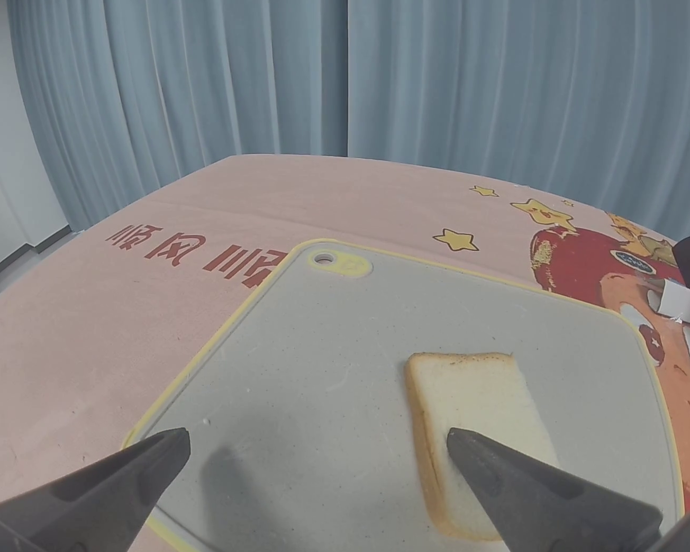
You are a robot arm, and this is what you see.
The range from the camera to the board @ (320,370) is 12.1 cm.
The image puts pixel (271,301) at a depth of 15.8 cm.
In this image, the depth of pixel (94,161) is roughly 136.3 cm.
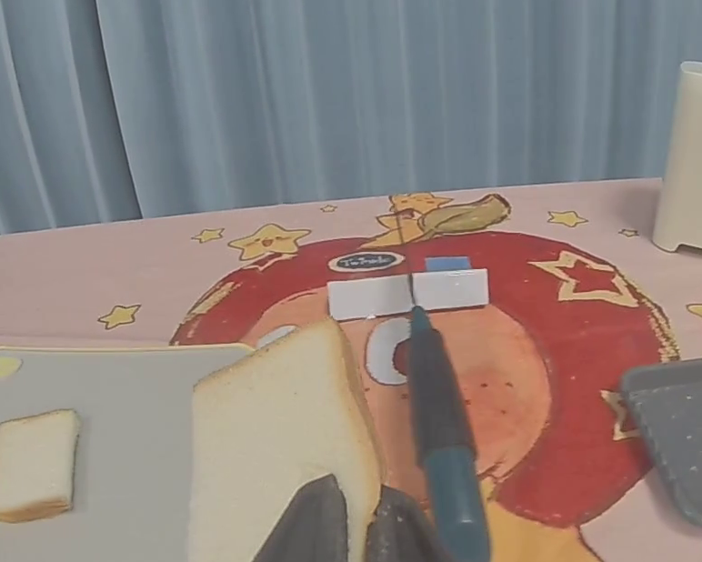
The range from the camera to pixel (244,505) is 10.1 cm.
The image puts pixel (397,233) at a depth of 46.7 cm.
In this image, the depth of pixel (245,225) is roughly 52.2 cm.
